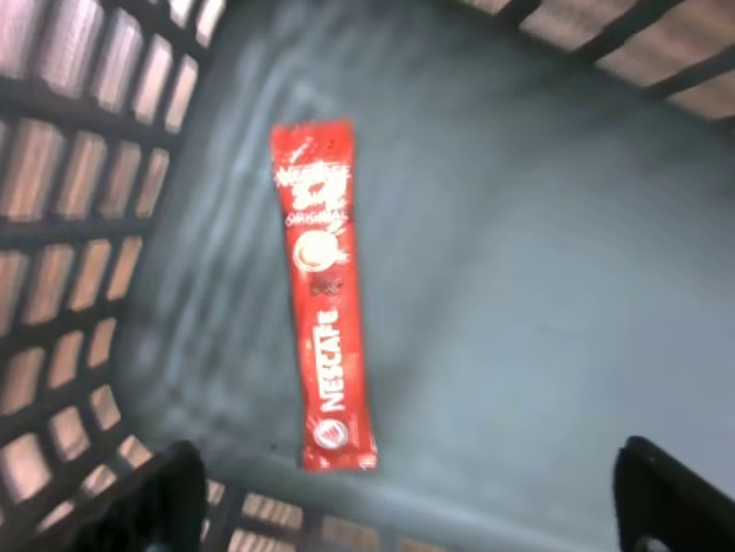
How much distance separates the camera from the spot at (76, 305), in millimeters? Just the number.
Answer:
206
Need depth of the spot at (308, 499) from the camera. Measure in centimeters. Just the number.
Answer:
25.6
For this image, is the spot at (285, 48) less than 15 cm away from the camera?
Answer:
No.
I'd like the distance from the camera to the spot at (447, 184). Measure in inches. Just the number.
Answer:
9.5
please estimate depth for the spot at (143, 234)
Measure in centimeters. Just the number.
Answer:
23.1
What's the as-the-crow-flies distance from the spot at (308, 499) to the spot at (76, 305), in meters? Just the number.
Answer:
0.133
